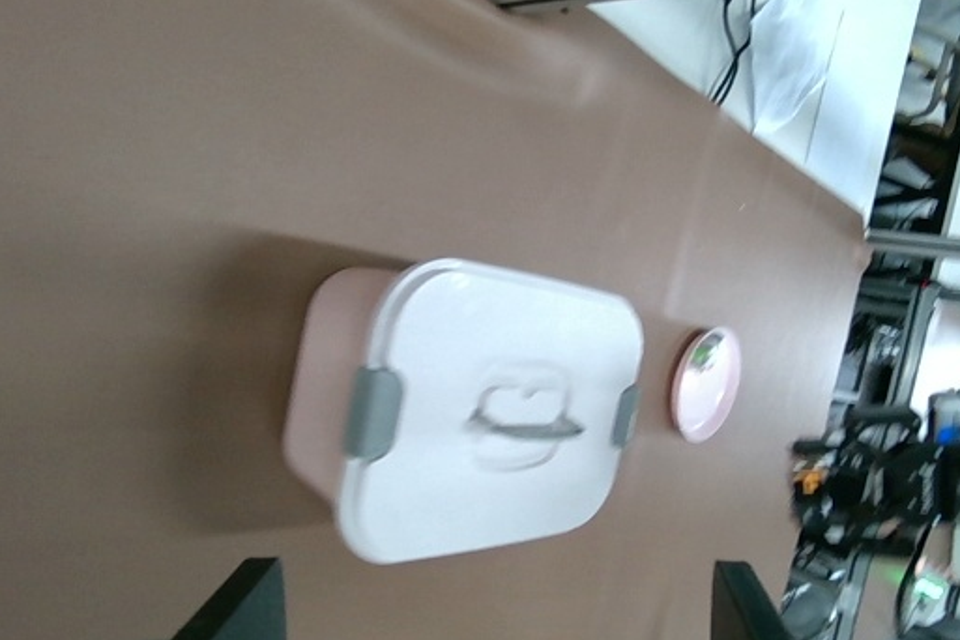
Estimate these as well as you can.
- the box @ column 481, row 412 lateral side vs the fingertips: left
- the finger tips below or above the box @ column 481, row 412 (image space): below
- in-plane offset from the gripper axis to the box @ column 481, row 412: left 4.0 centimetres; down 4.5 centimetres
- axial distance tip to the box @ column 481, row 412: 42.2 centimetres
